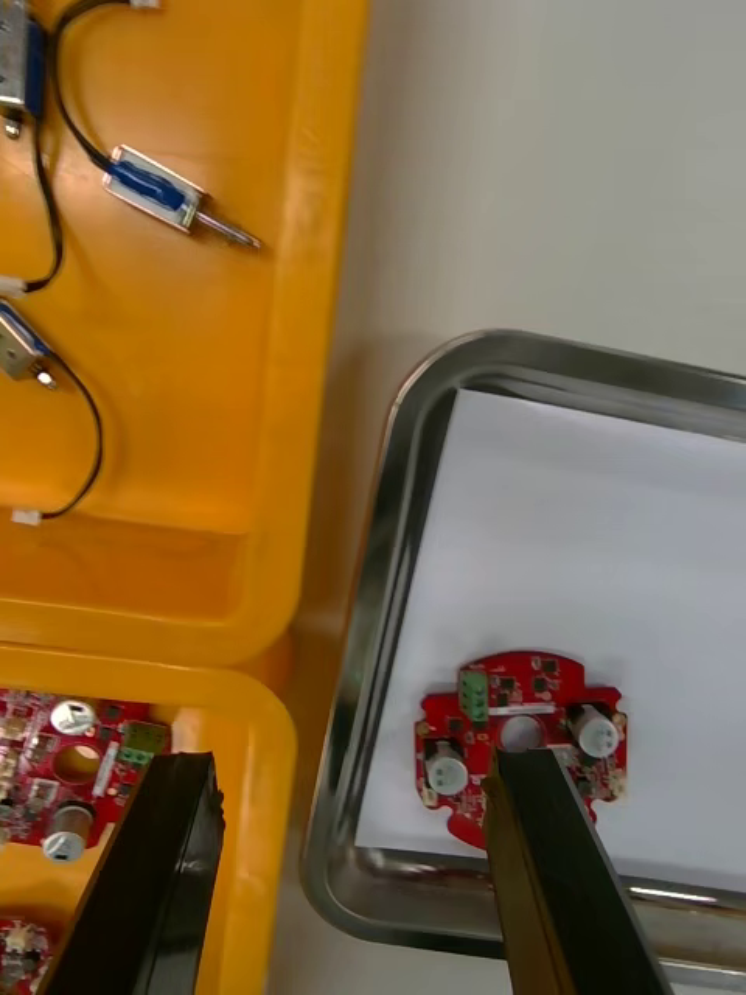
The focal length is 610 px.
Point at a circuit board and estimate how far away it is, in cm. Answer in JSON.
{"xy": [457, 740], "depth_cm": 25.9}
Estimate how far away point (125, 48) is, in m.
0.202
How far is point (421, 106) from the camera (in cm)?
21.2
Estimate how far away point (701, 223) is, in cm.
22.3
